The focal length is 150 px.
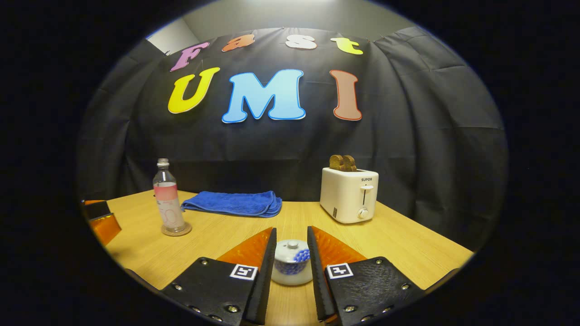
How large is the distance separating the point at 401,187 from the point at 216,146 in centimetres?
83.6

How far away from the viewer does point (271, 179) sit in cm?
57.2

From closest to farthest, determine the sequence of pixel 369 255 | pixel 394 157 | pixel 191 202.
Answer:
pixel 369 255
pixel 191 202
pixel 394 157

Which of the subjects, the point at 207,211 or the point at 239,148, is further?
the point at 239,148

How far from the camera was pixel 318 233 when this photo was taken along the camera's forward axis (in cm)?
11.8

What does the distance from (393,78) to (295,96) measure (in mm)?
585

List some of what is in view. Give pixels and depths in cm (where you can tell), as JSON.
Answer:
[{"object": "wooden table", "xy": [408, 249]}, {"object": "folded blue towel", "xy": [233, 203], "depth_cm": 46.1}, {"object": "white toaster", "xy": [349, 194], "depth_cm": 34.6}, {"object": "teapot", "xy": [291, 265], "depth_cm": 14.6}, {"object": "bottle", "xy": [167, 198]}]

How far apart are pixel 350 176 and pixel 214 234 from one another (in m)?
0.385

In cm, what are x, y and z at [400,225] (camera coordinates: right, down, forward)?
(32.4, 19.7, 29.7)

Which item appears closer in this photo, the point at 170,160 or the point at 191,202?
the point at 191,202

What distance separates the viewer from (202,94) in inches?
20.11

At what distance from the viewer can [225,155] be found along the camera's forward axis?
55.6 centimetres

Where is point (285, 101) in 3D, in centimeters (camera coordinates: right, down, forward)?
(-2.3, -31.3, 55.1)

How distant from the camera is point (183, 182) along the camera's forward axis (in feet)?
1.853

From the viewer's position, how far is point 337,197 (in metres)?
0.378

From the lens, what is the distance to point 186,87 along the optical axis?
502 millimetres

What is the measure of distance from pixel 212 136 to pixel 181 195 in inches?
13.57

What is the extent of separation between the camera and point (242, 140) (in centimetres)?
55.3
